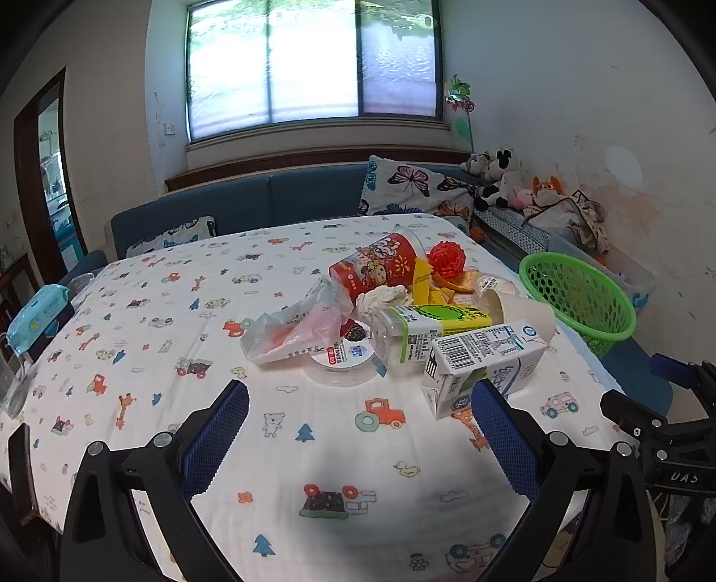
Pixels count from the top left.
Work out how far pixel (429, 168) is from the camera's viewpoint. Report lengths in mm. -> 1361mm
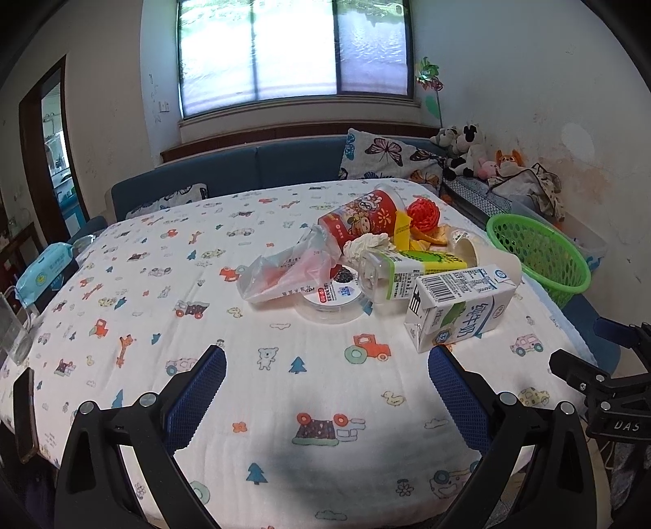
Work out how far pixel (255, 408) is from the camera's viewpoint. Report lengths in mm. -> 187mm
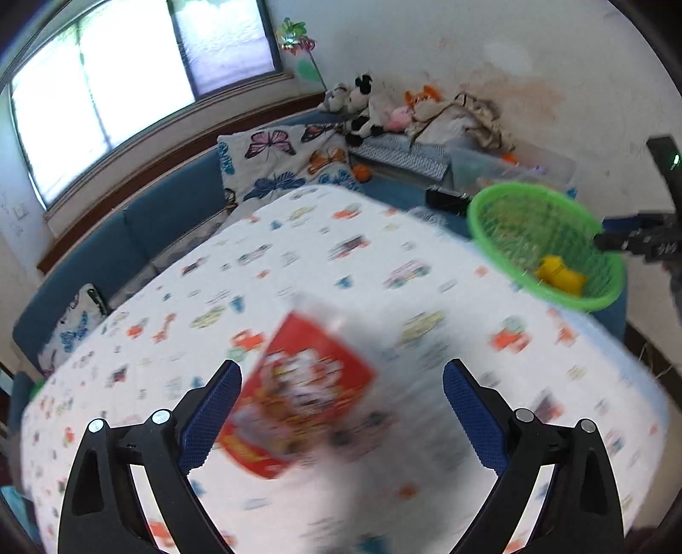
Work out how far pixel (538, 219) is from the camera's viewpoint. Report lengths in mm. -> 374mm
